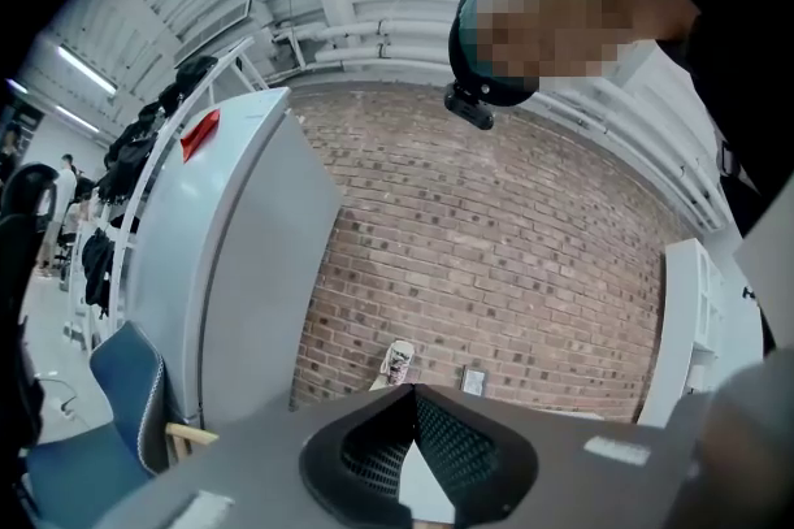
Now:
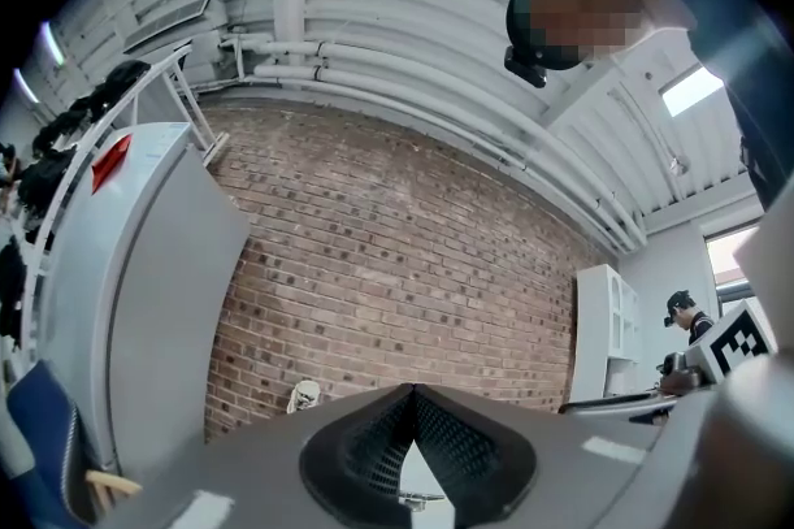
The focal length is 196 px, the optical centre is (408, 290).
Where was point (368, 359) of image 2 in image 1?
[460, 323]
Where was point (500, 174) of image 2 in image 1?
[581, 138]
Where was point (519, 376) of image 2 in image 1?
[606, 354]
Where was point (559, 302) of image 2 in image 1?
[648, 278]
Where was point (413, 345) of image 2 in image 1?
[505, 311]
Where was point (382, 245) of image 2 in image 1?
[472, 209]
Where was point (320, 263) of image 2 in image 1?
[412, 228]
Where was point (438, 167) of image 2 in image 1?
[518, 131]
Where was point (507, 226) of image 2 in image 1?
[595, 192]
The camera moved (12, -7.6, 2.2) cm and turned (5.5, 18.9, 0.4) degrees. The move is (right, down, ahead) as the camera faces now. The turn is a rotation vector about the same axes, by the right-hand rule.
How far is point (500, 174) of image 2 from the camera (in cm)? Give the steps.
Match in image 1: (581, 138)
Lens distortion: too large to triangulate
Depth ≈ 125.8 cm
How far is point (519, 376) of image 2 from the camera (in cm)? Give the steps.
Match in image 1: (606, 354)
Lens distortion: too large to triangulate
Depth ≈ 101.1 cm
